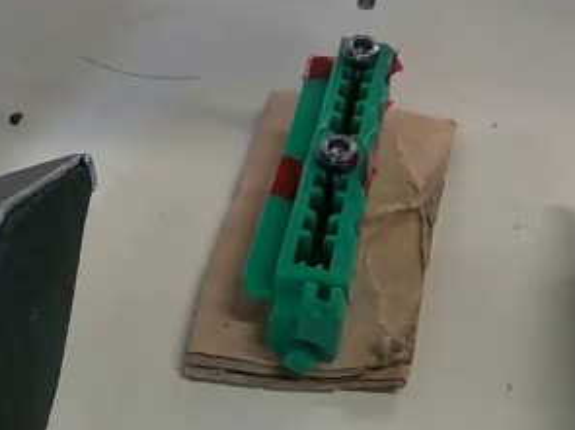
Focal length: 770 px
which one is more distant the surface at column 190, row 179 or the surface at column 69, row 164
Use a full sentence. Of the surface at column 190, row 179 and the surface at column 69, row 164, the one with the larger depth is the surface at column 190, row 179.
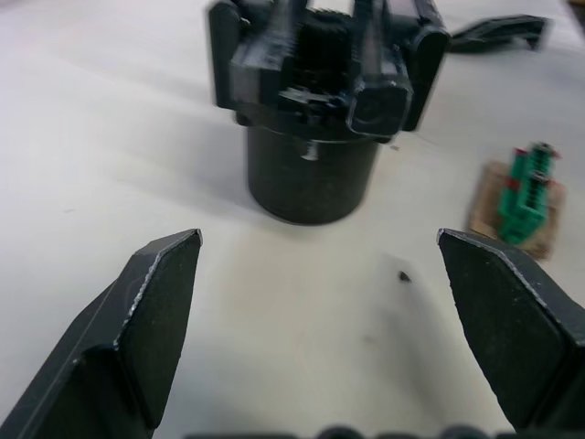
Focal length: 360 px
which one is more distant the surface at column 401, row 386 or the surface at column 508, row 392
Use a full sentence. Of the surface at column 401, row 386 and the surface at column 508, row 392, the one with the larger depth is the surface at column 401, row 386.
